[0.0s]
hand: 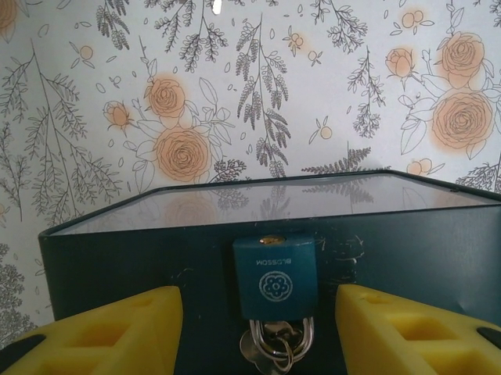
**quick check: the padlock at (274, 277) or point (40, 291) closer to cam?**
From the camera's viewpoint, the closer of the padlock at (274, 277) and point (40, 291) is the padlock at (274, 277).

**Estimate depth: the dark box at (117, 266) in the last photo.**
The estimated depth of the dark box at (117, 266) in the last photo from the camera is 10.2 centimetres.

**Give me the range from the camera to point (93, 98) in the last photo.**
Point (93, 98) in the last photo is at a depth of 22.3 centimetres.

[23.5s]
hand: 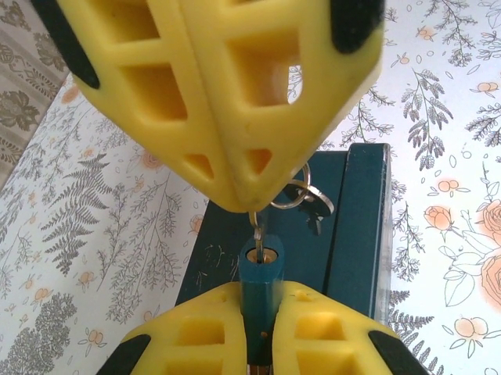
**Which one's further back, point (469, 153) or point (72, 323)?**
In terms of distance to the camera, between point (469, 153) and point (72, 323) the larger belongs to point (72, 323).

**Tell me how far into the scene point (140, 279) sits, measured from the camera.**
Looking through the camera, point (140, 279) is about 28.8 centimetres away.

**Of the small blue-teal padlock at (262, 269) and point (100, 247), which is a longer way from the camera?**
Checking the small blue-teal padlock at (262, 269) against point (100, 247), the farther from the camera turns out to be point (100, 247).

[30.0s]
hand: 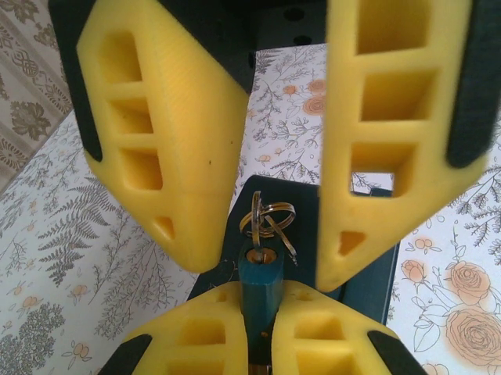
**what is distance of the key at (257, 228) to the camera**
The key at (257, 228) sits 8.0 centimetres from the camera.

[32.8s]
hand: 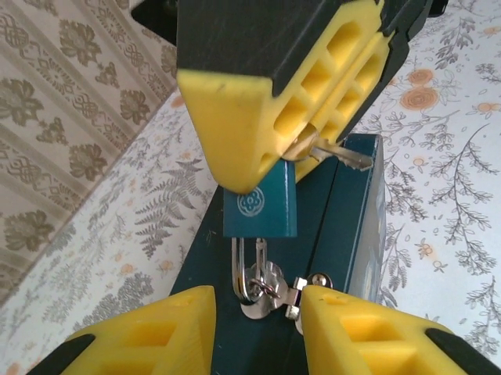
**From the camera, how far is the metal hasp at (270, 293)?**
The metal hasp at (270, 293) sits 11.7 centimetres from the camera.

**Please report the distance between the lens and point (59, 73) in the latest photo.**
The distance from the camera to point (59, 73) in the latest photo is 48.2 centimetres.

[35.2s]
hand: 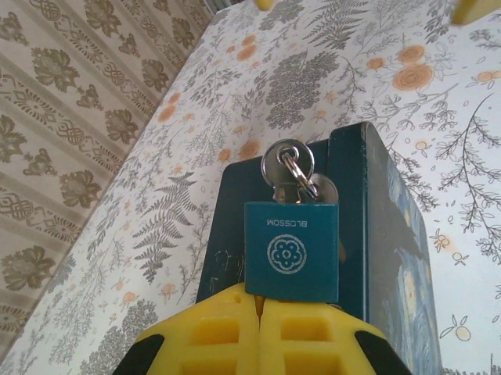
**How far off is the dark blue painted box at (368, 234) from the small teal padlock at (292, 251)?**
In the real scene, the small teal padlock at (292, 251) and the dark blue painted box at (368, 234) are separated by 4.3 centimetres, point to point.

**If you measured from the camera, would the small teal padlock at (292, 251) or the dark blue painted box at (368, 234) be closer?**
The small teal padlock at (292, 251) and the dark blue painted box at (368, 234) differ in depth, and the closer of them is the small teal padlock.

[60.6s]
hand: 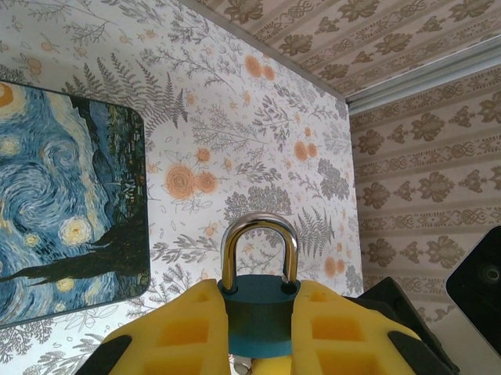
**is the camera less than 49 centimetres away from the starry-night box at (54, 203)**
Yes

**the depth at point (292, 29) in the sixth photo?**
Point (292, 29) in the sixth photo lies at roughly 58.0 centimetres from the camera.

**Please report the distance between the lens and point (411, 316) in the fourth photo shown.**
The picture puts point (411, 316) in the fourth photo shown at a depth of 6.8 centimetres.

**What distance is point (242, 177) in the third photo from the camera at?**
The estimated depth of point (242, 177) in the third photo from the camera is 36.1 centimetres.

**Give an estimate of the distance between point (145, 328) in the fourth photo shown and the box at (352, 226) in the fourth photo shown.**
The Euclidean distance from point (145, 328) in the fourth photo shown to the box at (352, 226) in the fourth photo shown measures 8.8 centimetres.

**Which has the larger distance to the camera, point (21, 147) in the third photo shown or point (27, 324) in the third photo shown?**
Between point (21, 147) in the third photo shown and point (27, 324) in the third photo shown, the more distant from the lens is point (21, 147) in the third photo shown.

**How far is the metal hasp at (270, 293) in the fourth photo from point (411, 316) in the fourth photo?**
The distance separating the metal hasp at (270, 293) in the fourth photo and point (411, 316) in the fourth photo is roughly 5.8 centimetres.

